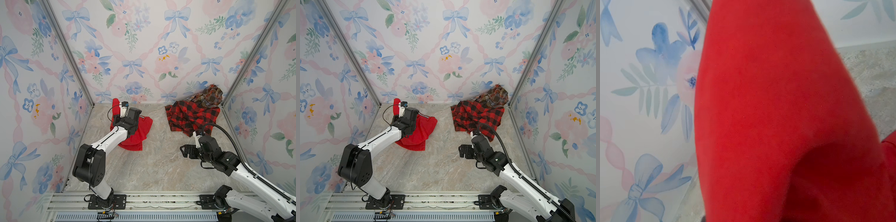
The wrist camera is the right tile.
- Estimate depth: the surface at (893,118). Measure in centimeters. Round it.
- 30 cm
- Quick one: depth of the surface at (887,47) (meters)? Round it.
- 0.36 m
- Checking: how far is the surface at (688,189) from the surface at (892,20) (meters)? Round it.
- 0.48 m
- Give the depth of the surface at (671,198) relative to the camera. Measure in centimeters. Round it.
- 43 cm
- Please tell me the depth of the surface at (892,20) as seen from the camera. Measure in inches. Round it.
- 14 in
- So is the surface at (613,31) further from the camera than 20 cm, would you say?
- yes
